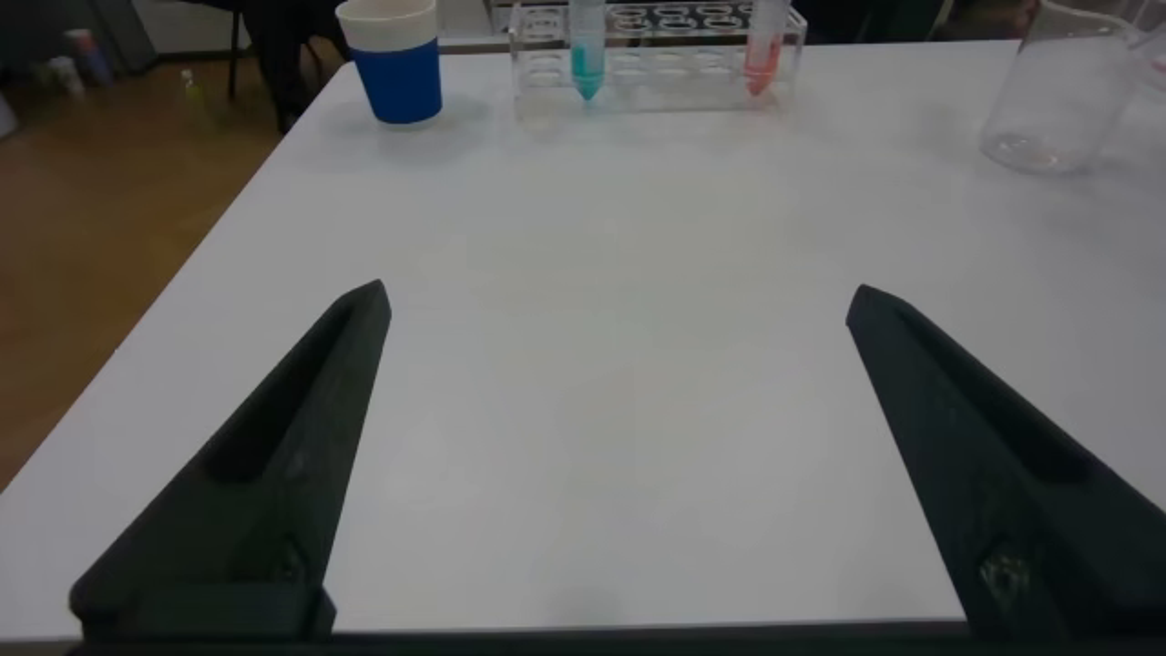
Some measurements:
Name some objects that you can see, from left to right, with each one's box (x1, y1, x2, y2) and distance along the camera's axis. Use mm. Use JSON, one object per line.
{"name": "blue and white cup", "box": [335, 0, 443, 126], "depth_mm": 442}
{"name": "tube with teal liquid", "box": [568, 0, 605, 100], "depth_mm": 488}
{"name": "tube with red liquid", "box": [745, 0, 789, 97], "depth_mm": 487}
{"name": "clear glass beaker", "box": [980, 0, 1135, 173], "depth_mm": 377}

